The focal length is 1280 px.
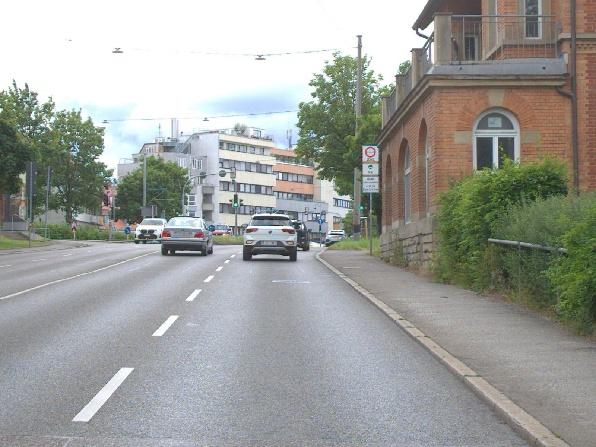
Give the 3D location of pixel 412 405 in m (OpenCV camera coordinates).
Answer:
(0.92, 1.44, 10.23)

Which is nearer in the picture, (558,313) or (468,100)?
(558,313)

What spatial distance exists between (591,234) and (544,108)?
13.7 meters

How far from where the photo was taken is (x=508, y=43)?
31601 mm

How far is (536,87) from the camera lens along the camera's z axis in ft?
93.7

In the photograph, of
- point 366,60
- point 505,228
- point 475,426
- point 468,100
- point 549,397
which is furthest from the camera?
point 366,60

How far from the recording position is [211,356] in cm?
1338

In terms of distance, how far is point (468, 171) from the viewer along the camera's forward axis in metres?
28.5

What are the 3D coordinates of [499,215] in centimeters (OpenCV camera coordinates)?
(349, -13, 2217)

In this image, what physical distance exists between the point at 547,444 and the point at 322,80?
68.7 meters

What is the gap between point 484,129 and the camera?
94.1 ft

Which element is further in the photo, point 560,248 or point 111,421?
point 560,248

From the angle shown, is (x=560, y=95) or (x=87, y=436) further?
(x=560, y=95)

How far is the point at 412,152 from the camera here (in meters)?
36.6

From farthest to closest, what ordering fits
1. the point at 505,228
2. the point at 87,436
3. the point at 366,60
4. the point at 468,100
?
1. the point at 366,60
2. the point at 468,100
3. the point at 505,228
4. the point at 87,436

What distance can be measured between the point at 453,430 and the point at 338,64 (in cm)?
6842

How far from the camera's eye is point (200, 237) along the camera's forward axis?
44452 millimetres

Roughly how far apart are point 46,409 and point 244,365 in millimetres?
3161

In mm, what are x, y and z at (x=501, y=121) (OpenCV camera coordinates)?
(4598, -2292, 28856)

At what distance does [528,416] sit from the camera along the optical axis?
30.7ft

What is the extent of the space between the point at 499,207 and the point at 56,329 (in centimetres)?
916

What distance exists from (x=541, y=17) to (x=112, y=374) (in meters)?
23.0

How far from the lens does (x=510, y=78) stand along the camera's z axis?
2846cm
